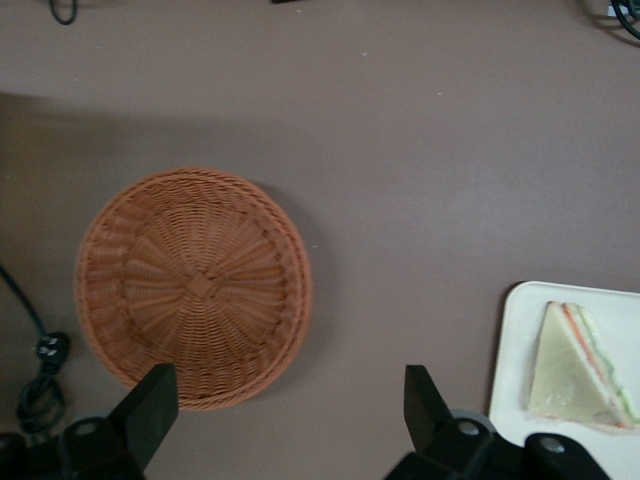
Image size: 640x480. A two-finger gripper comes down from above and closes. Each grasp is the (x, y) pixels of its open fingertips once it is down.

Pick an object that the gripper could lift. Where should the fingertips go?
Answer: [[50, 374], [56, 326]]

